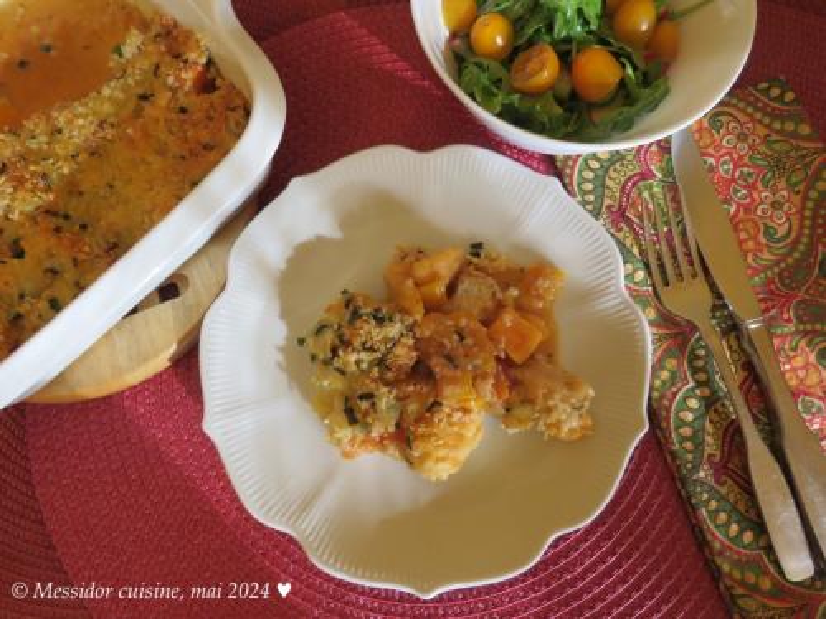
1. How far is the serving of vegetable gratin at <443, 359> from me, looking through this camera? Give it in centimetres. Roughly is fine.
49 centimetres
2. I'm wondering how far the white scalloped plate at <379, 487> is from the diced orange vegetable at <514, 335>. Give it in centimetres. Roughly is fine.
10 centimetres
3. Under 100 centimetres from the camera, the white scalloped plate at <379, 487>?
yes
